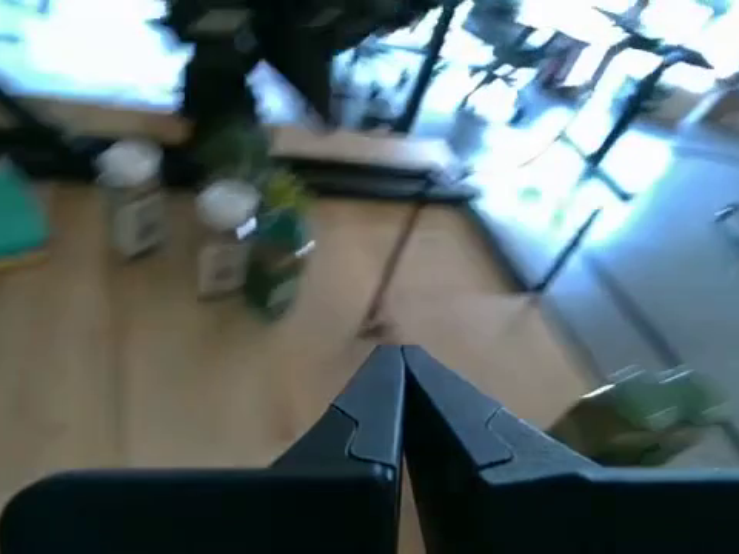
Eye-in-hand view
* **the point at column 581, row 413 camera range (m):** 0.37
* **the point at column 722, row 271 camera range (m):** 2.60
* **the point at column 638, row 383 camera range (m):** 0.35
